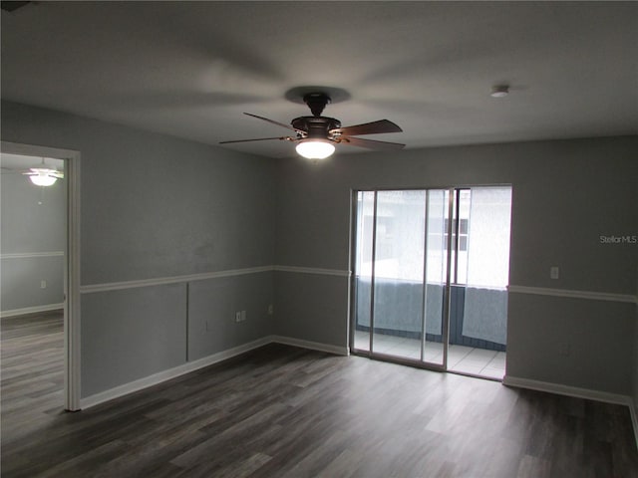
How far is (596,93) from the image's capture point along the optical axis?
2.69 meters

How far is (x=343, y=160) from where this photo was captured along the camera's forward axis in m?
5.29

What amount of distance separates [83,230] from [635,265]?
4757 mm

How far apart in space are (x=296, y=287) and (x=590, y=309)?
10.6 ft

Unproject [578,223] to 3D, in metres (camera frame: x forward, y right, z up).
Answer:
(4.09, 2.42, 0.14)

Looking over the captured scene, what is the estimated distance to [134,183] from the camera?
4.02 meters

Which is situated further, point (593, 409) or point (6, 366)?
point (6, 366)

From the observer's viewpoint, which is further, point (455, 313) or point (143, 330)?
point (455, 313)

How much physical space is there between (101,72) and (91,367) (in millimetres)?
2464

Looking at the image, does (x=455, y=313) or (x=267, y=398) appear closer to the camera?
(x=267, y=398)

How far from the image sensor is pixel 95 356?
3.73 meters

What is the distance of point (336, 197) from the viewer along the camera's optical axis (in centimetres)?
536

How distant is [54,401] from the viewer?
12.3 ft

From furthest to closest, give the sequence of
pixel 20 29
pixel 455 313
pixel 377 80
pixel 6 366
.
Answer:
pixel 455 313 → pixel 6 366 → pixel 377 80 → pixel 20 29

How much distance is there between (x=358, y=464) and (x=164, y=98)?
9.09 ft

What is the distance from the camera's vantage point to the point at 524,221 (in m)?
4.31

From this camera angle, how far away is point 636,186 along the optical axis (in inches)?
152

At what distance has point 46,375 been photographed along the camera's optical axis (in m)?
4.39

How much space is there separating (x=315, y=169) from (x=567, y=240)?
288 centimetres

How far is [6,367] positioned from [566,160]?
600cm

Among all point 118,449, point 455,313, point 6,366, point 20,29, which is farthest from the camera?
point 455,313

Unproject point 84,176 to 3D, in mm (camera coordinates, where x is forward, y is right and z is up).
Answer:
(3621, -1936, 514)

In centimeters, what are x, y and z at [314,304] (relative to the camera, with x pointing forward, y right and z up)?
(554, -6, -82)
